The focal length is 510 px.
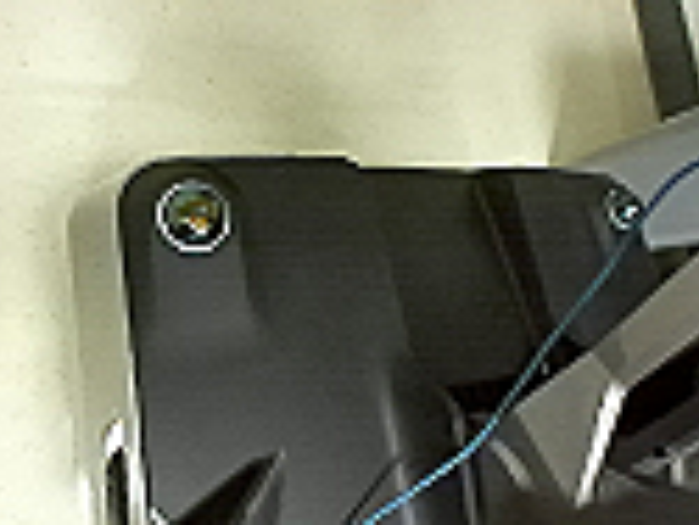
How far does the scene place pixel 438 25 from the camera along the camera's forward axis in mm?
986

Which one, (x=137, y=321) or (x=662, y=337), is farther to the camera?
(x=137, y=321)

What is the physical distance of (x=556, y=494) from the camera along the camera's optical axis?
1.070 ft

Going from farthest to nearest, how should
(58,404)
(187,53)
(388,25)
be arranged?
(388,25)
(187,53)
(58,404)

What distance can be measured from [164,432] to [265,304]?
0.12 meters

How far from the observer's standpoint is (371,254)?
0.45 metres

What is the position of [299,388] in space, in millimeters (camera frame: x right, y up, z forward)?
(-39, -98, 396)

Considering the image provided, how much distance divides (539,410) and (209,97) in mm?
616

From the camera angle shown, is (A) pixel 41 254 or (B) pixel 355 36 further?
(B) pixel 355 36

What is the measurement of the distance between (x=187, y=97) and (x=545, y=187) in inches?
19.73

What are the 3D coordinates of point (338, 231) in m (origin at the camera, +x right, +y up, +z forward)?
(-0.010, 0.027, 0.447)

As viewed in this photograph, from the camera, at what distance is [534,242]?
0.57m

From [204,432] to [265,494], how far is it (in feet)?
0.90

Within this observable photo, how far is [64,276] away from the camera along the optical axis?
0.62 metres

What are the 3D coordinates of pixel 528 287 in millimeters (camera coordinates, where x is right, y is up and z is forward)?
(202, -28, 568)

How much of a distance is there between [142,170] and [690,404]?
0.40 metres

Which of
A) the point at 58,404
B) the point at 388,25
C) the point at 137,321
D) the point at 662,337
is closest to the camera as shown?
the point at 662,337

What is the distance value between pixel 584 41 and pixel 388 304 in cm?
110.5

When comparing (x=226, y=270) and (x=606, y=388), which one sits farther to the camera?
(x=226, y=270)

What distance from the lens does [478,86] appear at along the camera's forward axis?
101.5cm

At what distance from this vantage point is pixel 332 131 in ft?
2.73

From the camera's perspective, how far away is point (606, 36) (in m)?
1.27

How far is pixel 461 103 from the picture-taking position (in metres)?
0.98
